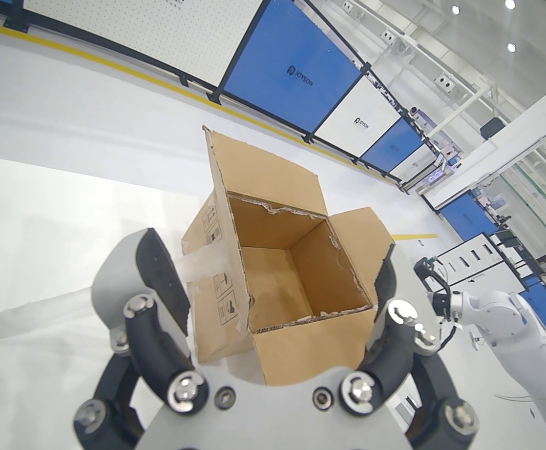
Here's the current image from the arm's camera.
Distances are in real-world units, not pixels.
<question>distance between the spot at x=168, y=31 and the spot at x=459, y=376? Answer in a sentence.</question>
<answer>The Euclidean distance from the spot at x=168, y=31 to the spot at x=459, y=376 measures 4.08 meters.</answer>
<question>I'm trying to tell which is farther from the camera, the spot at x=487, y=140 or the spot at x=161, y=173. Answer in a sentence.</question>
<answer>Out of the spot at x=487, y=140 and the spot at x=161, y=173, the one further from the camera is the spot at x=487, y=140.</answer>
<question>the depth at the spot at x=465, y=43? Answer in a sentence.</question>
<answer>As far as I can tell, the spot at x=465, y=43 is 4.39 meters from the camera.</answer>
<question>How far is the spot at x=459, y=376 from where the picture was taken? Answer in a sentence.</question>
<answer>The camera sees the spot at x=459, y=376 at a depth of 2.17 meters.</answer>
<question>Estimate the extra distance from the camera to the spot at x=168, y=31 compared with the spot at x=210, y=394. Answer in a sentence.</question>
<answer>The camera's distance to the spot at x=168, y=31 is greater than its distance to the spot at x=210, y=394 by 1.69 meters.</answer>
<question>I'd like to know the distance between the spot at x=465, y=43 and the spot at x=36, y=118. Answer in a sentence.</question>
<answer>The vector from the spot at x=465, y=43 to the spot at x=36, y=118 has a length of 6.80 meters.</answer>
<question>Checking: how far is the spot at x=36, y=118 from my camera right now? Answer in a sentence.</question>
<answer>The z-distance from the camera to the spot at x=36, y=118 is 1.12 meters.</answer>
